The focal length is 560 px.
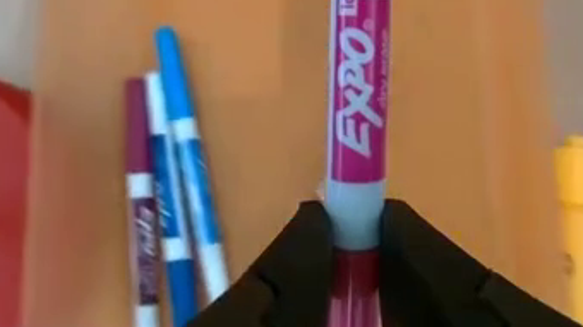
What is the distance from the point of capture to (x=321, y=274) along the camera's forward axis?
76 millimetres

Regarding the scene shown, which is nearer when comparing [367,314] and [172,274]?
[367,314]

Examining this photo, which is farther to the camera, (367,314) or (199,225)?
(199,225)

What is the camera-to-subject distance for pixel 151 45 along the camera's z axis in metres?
0.277

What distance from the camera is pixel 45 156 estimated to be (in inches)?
8.79

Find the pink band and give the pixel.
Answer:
(355, 271)

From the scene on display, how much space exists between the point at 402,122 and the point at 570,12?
0.089m

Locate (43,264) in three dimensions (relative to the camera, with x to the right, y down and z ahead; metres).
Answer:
(-0.096, 0.039, 0.218)

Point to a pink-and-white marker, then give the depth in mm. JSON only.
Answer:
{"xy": [359, 43], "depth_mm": 91}

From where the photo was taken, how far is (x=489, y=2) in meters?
0.248

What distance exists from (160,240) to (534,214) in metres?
0.163

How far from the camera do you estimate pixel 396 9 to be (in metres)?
0.255

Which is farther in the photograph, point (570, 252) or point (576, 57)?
point (576, 57)

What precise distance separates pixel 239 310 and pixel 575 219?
19.2cm

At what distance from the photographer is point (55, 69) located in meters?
0.231

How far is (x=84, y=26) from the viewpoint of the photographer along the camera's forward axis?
0.248 m

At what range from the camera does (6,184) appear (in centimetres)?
25.7

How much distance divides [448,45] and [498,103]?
0.034 m

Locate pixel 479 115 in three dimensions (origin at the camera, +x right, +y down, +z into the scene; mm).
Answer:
(83, -21, 242)
